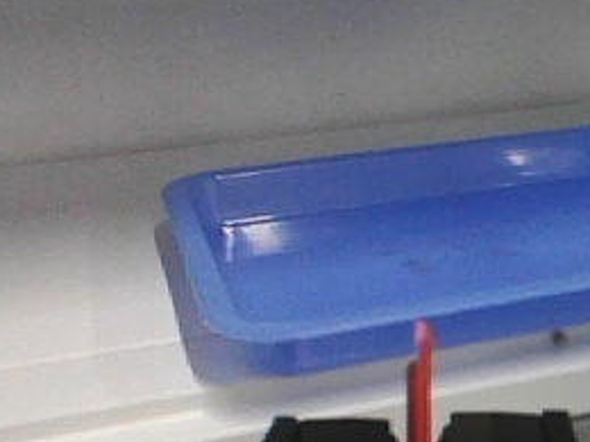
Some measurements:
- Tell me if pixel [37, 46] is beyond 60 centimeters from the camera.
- Yes.
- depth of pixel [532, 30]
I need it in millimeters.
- 898 millimeters.
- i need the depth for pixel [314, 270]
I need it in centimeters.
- 60 centimeters.
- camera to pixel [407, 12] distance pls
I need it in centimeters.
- 87 centimeters.
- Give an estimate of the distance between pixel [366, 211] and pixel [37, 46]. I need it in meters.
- 0.30 meters.
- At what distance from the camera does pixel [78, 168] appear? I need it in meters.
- 0.83 meters.
